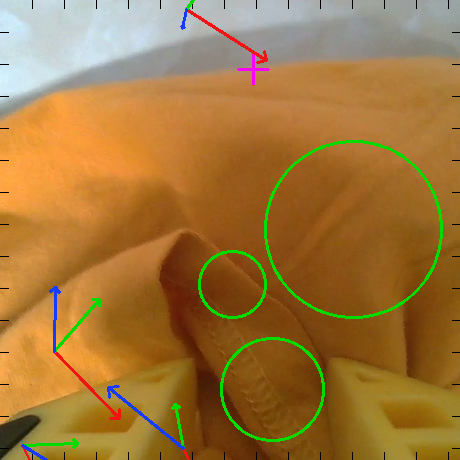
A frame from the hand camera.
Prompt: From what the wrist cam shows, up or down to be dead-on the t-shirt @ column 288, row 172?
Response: up

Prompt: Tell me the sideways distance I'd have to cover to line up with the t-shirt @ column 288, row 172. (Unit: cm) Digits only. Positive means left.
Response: -0.7

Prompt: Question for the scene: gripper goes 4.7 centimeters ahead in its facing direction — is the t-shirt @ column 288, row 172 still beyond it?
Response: No

